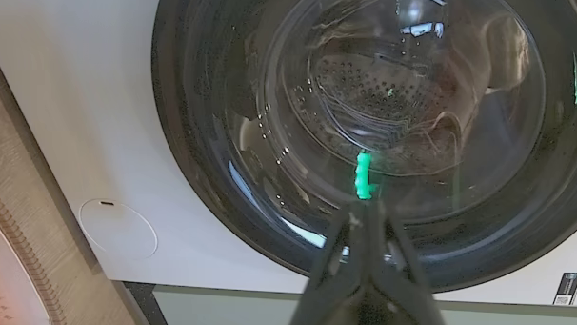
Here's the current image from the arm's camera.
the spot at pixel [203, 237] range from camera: 65.6 cm
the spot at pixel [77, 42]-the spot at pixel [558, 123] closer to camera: the spot at pixel [558, 123]
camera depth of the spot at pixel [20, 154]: 64.7 cm
